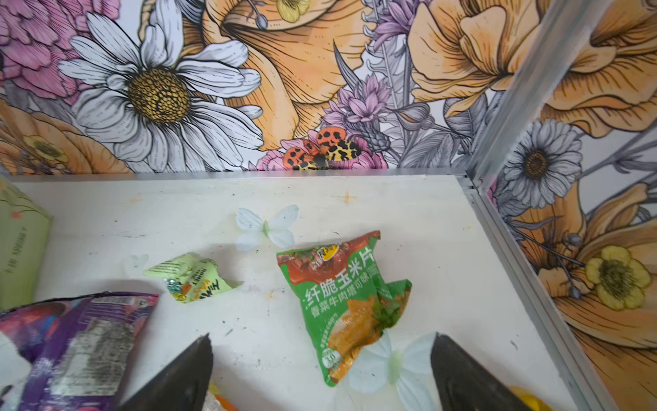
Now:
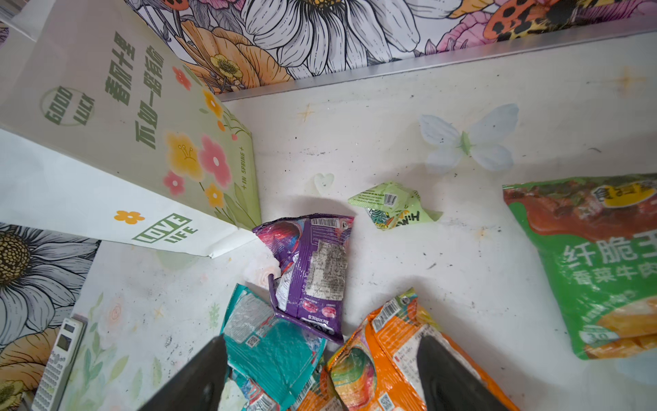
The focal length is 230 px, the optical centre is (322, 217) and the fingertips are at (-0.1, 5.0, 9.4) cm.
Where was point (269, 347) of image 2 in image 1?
out of view
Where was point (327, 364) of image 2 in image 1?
out of view
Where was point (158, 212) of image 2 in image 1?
out of view
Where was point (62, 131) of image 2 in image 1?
out of view
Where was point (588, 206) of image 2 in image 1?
[316, 261]
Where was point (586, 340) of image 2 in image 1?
[326, 365]
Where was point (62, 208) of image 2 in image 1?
out of view
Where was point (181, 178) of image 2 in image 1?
out of view
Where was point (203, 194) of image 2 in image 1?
out of view
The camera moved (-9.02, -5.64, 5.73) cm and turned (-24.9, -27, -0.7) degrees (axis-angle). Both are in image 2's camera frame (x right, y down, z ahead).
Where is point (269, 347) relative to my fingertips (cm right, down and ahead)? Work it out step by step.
In image 1: out of view, so can't triangulate
Depth ≈ 25.3 cm
Right of the camera ≈ -5.8 cm
Down from the camera ≈ 13.4 cm
Offset = (right, down, depth) - fingertips = (-5.8, 13.4, 25.3) - (-0.1, 5.0, 9.4) = (-5.7, 8.4, 15.9) cm
Is that point where the fingertips would close? no
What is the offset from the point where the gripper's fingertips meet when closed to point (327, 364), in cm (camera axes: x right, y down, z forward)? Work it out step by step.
In image 1: out of view, so can't triangulate
Depth ≈ 25.9 cm
Right of the camera ≈ 0.6 cm
Down from the camera ≈ 15.5 cm
Offset = (right, down, depth) - fingertips = (0.6, 15.5, 25.9) - (-0.1, 5.0, 9.4) = (0.7, 10.5, 16.5) cm
Is that point where the fingertips would close? no
